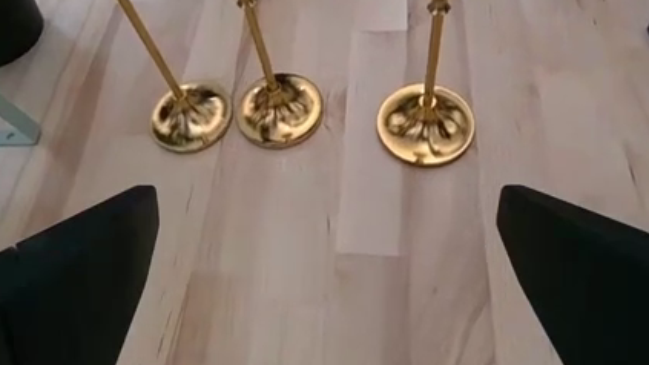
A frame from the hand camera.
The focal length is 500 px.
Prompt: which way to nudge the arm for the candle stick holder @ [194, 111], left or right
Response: To line up with the candle stick holder @ [194, 111], the gripper must shift left.

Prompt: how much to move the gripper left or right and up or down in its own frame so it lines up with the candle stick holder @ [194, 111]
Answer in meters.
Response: To line the gripper up with the candle stick holder @ [194, 111] in its own frame, it should move 0.084 m to the left and 0.066 m down.

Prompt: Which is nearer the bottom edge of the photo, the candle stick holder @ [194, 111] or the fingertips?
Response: The fingertips are nearer the bottom of the photo than the candle stick holder @ [194, 111].

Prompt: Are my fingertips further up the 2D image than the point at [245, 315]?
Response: Yes.

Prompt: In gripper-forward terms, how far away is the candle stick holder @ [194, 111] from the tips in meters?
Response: Along the tool axis, the candle stick holder @ [194, 111] sits beyond the tool tip by 0.270 m.

